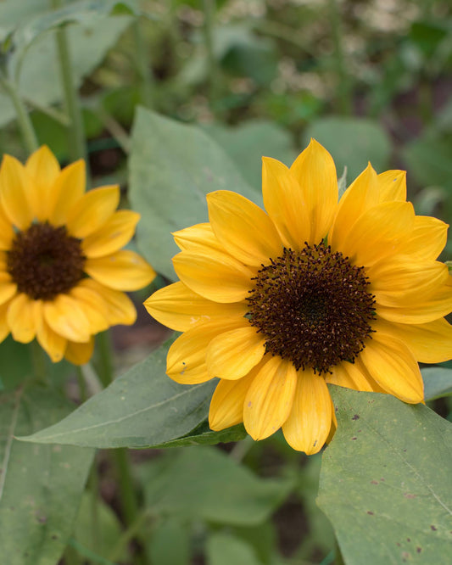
Between the flower disc florets at pixel <313, 307> and the yellow petal at pixel <317, 187>, the distance is 4.3 centimeters.
The flower disc florets at pixel <313, 307> is at a depth of 32.2 centimeters.
Looking through the camera, the spot at pixel <228, 286> is about 31.5 centimeters away.
The z-distance from the camera to the green leaf at pixel <134, 410> is 31.1 centimeters.
Seen from the camera, the yellow petal at pixel <317, 187> lies at a depth of 31.0 centimeters.
The real-world distance between the spot at pixel <330, 308> and the green leaf at pixel <134, 410> is approximately 7.6 centimeters.
Relative to the camera, the spot at pixel <397, 286> sits at a depth of 30.2 centimeters.
